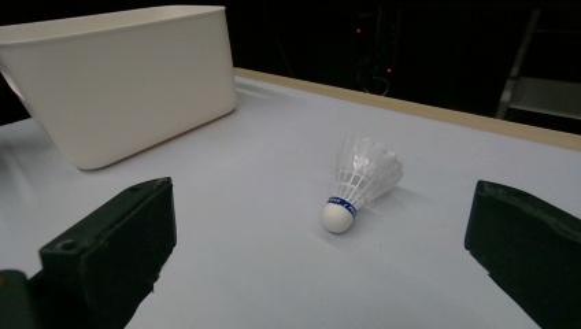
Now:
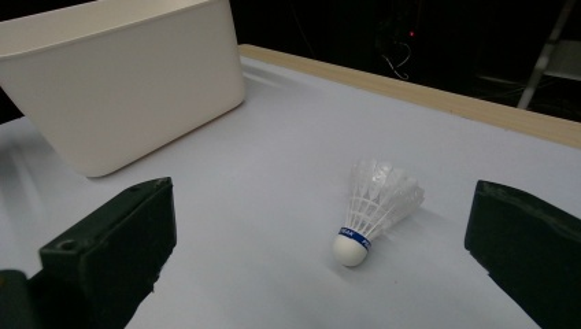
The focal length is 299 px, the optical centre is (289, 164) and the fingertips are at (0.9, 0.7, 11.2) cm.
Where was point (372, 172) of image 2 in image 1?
[355, 147]
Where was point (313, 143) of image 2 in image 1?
[300, 140]
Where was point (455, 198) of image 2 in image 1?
[432, 180]
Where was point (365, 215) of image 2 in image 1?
[350, 185]
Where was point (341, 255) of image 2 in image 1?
[330, 221]
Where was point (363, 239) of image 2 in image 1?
[350, 205]
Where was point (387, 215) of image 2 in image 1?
[370, 185]
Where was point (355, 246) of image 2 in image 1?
[342, 211]
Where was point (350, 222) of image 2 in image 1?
[337, 192]
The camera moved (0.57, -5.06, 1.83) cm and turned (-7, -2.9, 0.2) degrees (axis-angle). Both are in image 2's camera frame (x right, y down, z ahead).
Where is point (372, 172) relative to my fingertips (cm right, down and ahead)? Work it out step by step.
Same point in image 1: (355, 147)
Lens distortion: small
Corrected for the turn = (355, 147) rotated by (7, 2.9, -0.2) degrees = (372, 109)
Shift in y = 109 - 172 = -63 px
Pixels from centre = 109 - 164 = -55 px
Depth = (focal length * move down - pixels from centre * move ahead) / shift = (299 * (-5.06) - (-55) * 1.83) / (-63) = (-1512.94 - (-100.65)) / (-63) = -1412.29 / (-63) = 22.4 cm
Right of the camera = (x - centre x) * depth / focal length = (372 - 289) * 22.4 / 299 = 6.2 cm
Down from the camera = (y - centre y) * depth / focal length = (172 - 164) * 22.4 / 299 = 0.6 cm
From the fingertips = (right, down, depth) - fingertips = (6.2, 0.6, 22.4) - (0.9, 0.7, 11.2) = (5.3, -0.1, 11.2) cm
Is that point where the fingertips would close? no
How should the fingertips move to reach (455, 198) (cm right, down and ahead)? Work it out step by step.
Same point in image 1: (432, 180)
Lens distortion: small
Corrected for the turn = (432, 180) rotated by (7, 2.9, -0.2) degrees = (451, 143)
Shift in y = 143 - 198 = -55 px
Pixels from centre = 143 - 164 = -21 px
Depth = (focal length * move down - pixels from centre * move ahead) / shift = (299 * (-5.06) - (-21) * 1.83) / (-55) = (-1512.94 - (-38.43)) / (-55) = -1474.51 / (-55) = 26.8 cm
Right of the camera = (x - centre x) * depth / focal length = (455 - 289) * 26.8 / 299 = 14.9 cm
Down from the camera = (y - centre y) * depth / focal length = (198 - 164) * 26.8 / 299 = 3.0 cm
From the fingertips = (right, down, depth) - fingertips = (14.9, 3.0, 26.8) - (0.9, 0.7, 11.2) = (14.0, 2.3, 15.6) cm
Is that point where the fingertips would close? no
